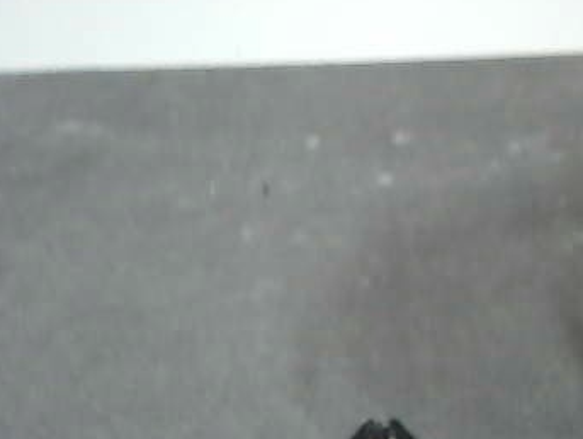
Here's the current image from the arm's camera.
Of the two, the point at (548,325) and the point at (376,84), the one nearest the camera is the point at (548,325).
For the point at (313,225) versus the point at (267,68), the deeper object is the point at (267,68).
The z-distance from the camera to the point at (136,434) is 30.5 cm.
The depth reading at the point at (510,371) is 32.0 cm.
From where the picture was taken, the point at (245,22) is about 74.0 cm away.
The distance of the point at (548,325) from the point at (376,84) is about 37.4 cm.
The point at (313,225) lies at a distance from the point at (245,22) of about 34.6 cm.
